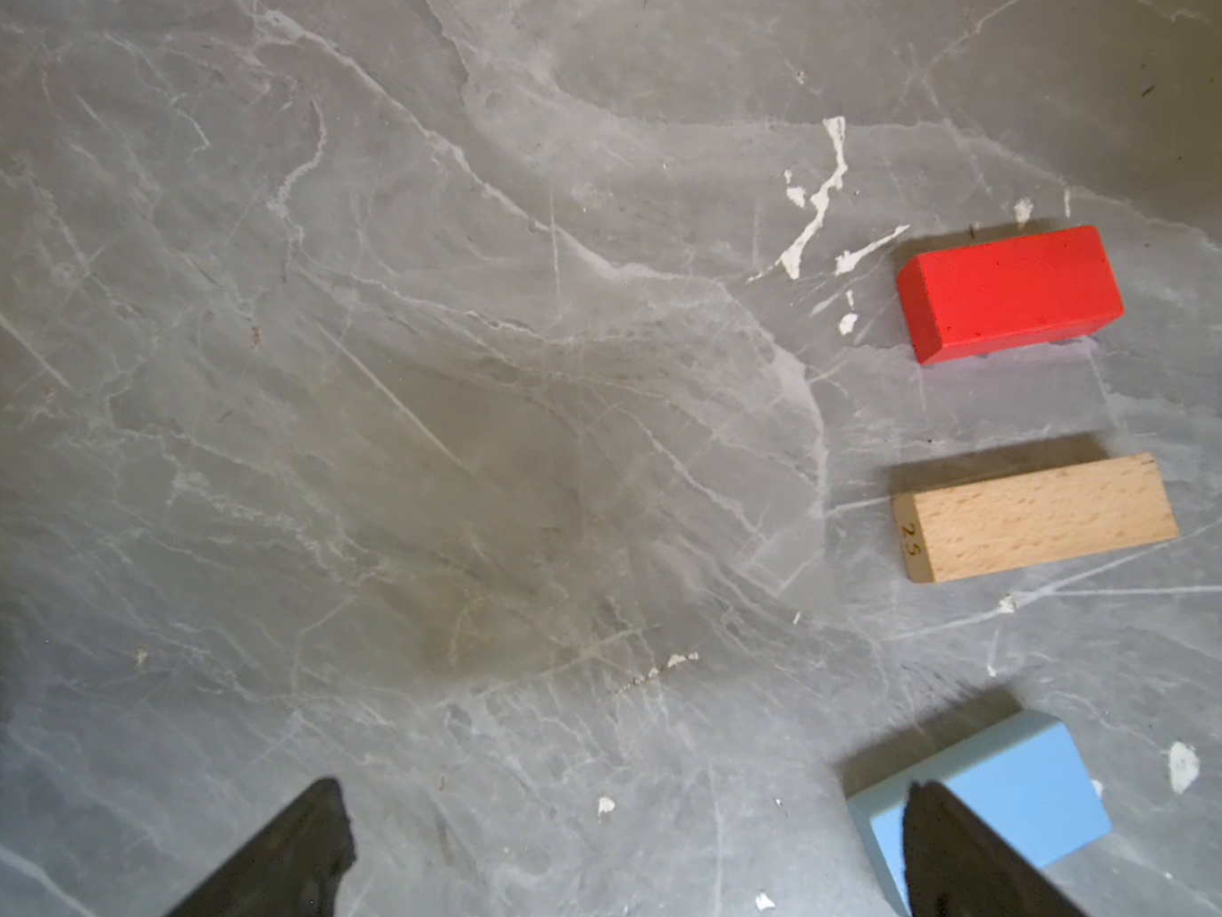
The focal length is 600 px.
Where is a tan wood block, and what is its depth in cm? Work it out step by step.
Position in the image: (1002, 524)
Edge pixels: (900, 541), (1167, 496)
Apparent size = √((1167 - 900)² + (541 - 496)²) = 271 px
Real size ≈ 7.6 cm
Distance from the camera = focal length × real size / apparent size = 600 × 7.6 / 271 = 16.8 cm
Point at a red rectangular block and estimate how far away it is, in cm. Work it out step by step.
Position in the image: (1033, 289)
Edge pixels: (904, 313), (1112, 274)
Apparent size = √((1112 - 904)² + (313 - 274)²) = 212 px
Real size ≈ 6.2 cm
Distance from the camera = focal length × real size / apparent size = 600 × 6.2 / 212 = 17.5 cm
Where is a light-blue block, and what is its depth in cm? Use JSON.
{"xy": [1015, 773], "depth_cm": 15.7}
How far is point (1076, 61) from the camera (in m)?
0.215
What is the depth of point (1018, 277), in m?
0.184
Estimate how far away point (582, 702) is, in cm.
17.1
